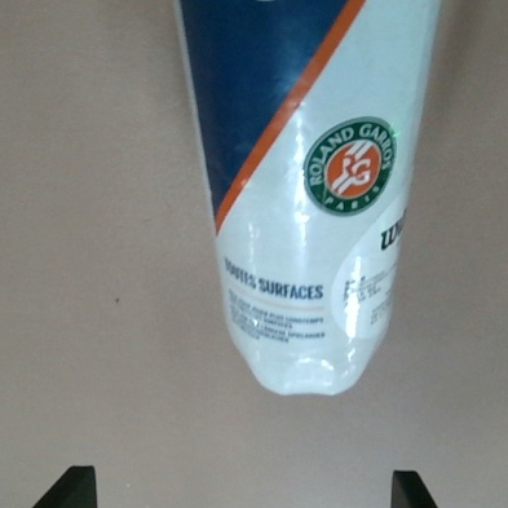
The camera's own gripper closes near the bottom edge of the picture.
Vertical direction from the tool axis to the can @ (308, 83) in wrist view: up
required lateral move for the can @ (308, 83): right
